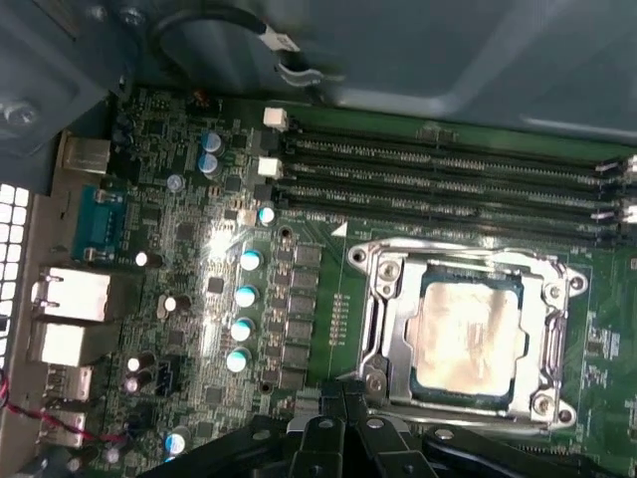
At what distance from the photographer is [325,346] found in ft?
0.547

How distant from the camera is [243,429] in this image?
0.344 feet

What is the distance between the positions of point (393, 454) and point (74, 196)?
0.145m

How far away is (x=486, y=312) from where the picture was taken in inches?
6.29

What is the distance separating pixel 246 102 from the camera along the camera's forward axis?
172mm

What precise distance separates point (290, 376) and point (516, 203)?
120 mm

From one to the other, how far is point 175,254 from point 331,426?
9.9cm

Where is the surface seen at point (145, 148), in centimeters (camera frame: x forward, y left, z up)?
(17.1, 7.4, 4.1)

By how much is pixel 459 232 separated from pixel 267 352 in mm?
96

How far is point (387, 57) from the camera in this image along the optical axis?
0.136 meters

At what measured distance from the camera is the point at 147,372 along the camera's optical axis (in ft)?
0.527

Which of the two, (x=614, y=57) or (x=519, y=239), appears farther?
(x=519, y=239)

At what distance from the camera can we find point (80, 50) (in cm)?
10.7

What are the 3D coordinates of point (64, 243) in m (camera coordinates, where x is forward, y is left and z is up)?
(0.150, 0.097, 0.000)

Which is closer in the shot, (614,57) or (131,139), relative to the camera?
(614,57)

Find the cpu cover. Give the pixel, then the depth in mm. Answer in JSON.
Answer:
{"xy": [383, 328], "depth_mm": 162}

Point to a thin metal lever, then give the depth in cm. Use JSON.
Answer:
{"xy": [451, 250], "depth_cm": 16.7}

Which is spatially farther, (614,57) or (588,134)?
(588,134)

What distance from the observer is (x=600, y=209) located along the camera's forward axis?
0.165 m
